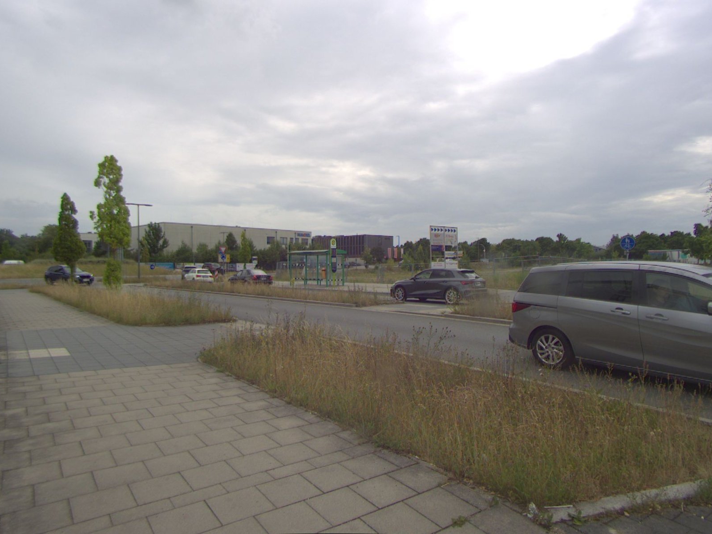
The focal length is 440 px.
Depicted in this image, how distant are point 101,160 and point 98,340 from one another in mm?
12244

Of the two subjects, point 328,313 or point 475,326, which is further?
point 328,313

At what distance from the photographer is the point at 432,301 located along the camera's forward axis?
17.2 metres

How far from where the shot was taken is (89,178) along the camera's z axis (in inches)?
698

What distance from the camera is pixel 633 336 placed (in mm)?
5910

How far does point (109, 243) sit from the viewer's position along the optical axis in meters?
17.7

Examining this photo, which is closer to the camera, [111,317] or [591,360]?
[591,360]

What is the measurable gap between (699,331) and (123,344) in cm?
909

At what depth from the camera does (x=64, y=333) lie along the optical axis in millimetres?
9268

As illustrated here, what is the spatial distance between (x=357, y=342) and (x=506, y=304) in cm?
268

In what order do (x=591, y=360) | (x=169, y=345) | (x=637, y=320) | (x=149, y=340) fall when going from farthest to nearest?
(x=149, y=340), (x=169, y=345), (x=591, y=360), (x=637, y=320)

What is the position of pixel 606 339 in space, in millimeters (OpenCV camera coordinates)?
(3472, 967, 6258)

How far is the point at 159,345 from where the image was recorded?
8.38 meters

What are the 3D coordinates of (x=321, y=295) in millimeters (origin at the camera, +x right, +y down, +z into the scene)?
(-1438, 1133, 17937)

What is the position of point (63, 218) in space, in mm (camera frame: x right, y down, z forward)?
(-17818, -2815, 25922)

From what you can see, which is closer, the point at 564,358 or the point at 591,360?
the point at 591,360

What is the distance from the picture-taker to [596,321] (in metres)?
6.35

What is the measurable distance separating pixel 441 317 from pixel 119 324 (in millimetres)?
8598

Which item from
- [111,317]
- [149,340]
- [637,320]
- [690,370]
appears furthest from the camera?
[111,317]

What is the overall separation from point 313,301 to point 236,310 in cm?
333

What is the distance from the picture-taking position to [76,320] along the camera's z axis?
457 inches

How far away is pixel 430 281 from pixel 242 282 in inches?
425

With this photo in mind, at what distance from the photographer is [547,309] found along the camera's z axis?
692 cm
